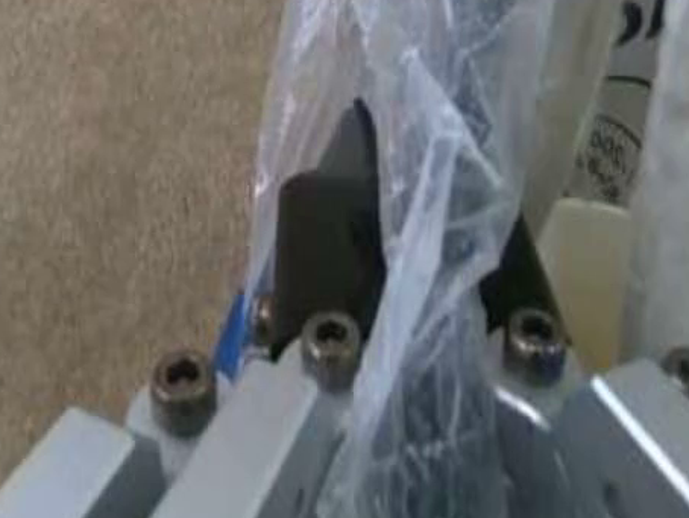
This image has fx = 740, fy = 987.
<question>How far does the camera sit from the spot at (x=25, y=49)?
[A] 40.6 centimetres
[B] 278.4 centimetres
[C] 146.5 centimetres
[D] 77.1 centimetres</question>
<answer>[A] 40.6 centimetres</answer>
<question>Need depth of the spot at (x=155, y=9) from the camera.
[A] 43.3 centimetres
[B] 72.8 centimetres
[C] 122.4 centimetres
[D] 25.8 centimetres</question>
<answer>[A] 43.3 centimetres</answer>
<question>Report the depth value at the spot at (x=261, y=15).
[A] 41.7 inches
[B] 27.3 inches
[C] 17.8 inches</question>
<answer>[C] 17.8 inches</answer>
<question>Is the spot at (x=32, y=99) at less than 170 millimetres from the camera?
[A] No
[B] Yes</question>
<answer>[A] No</answer>
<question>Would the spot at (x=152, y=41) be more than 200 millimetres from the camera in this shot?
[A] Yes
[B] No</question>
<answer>[A] Yes</answer>
